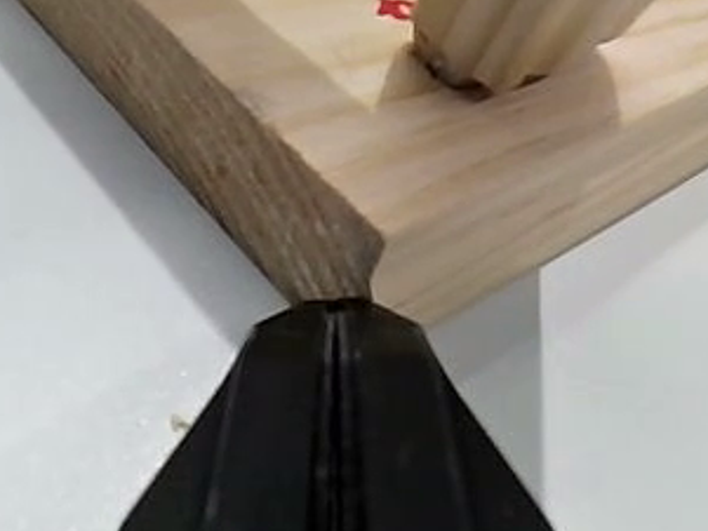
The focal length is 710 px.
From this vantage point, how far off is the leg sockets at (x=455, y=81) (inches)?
4.3 inches
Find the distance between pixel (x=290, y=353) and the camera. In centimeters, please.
7.6 centimeters
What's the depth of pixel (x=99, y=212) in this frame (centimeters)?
11.5 centimeters
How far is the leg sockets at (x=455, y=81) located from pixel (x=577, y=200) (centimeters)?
2.7 centimeters
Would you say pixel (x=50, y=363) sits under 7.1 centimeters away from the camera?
no
